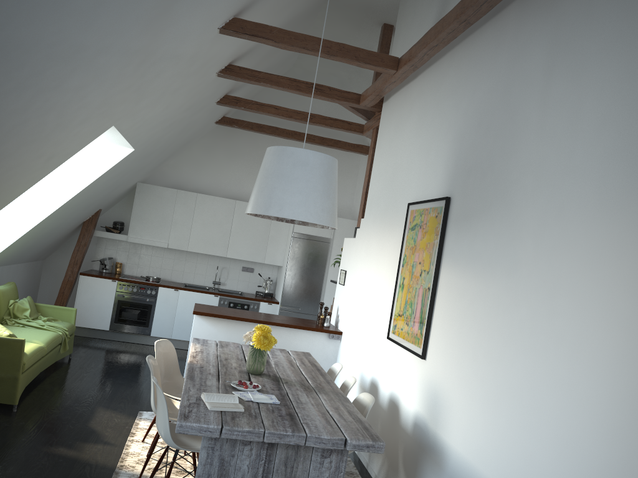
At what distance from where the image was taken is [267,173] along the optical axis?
3.93 m

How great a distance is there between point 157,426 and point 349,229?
5585 mm

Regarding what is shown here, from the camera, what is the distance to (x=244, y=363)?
4428mm

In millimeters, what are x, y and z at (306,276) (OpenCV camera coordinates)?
(-197, 582, 8525)

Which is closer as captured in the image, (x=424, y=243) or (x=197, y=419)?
(x=197, y=419)

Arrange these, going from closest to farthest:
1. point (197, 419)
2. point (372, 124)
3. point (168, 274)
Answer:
point (197, 419) < point (372, 124) < point (168, 274)

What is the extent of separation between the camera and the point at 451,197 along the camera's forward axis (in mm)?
3985

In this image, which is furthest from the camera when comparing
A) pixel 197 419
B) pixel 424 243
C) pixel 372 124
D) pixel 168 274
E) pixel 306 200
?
pixel 168 274

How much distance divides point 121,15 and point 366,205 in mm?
3778

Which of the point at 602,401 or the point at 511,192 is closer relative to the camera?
the point at 602,401

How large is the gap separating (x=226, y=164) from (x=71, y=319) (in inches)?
140

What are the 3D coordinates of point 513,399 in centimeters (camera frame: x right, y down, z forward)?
(99, 82, 281)

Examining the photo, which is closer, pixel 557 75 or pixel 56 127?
pixel 557 75

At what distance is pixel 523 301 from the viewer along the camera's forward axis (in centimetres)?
288

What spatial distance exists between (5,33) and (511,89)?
9.06 ft

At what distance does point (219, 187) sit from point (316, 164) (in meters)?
5.39

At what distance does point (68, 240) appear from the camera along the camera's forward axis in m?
8.52

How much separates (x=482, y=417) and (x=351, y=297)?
3.17 m

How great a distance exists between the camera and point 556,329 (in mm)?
2579

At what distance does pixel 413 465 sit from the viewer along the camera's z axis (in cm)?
385

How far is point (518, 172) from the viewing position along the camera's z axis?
3.14m

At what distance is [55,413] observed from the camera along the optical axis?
4.80 meters

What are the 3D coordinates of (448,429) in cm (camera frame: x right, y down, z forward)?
(81, 119, 344)
